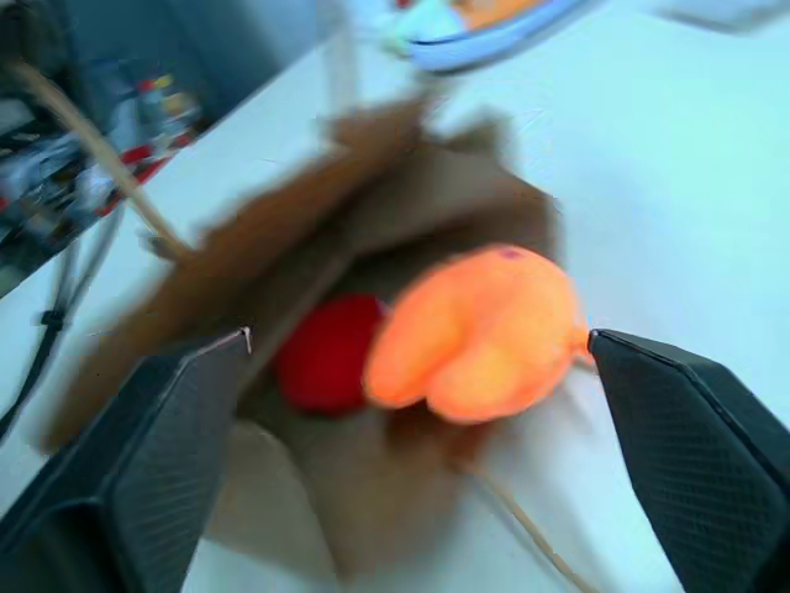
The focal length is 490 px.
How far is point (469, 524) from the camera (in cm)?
19.7
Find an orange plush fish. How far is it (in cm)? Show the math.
Pixel: (475, 335)
Endpoints: (363, 376), (579, 304)
Size in pixels = √((579 − 363)² + (376 − 304)²) = 228 px
True size ≈ 9.0 cm
Distance = focal length × true size ÷ size in pixels = 490 × 9.0 ÷ 228 = 19.3 cm
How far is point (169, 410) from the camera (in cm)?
6.7
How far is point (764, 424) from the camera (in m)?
0.06
